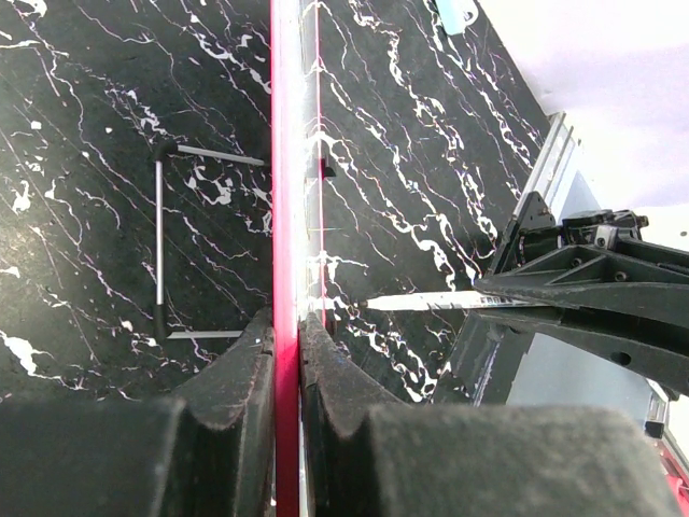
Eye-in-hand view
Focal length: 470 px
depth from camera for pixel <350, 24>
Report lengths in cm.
Around 51.6 cm.
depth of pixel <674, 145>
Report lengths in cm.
Around 78.2 cm.
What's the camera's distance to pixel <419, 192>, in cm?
Around 55.5 cm.
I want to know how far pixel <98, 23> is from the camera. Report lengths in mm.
Around 336 mm.
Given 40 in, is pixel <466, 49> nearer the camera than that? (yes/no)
Yes.
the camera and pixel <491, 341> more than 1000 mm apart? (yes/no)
No.
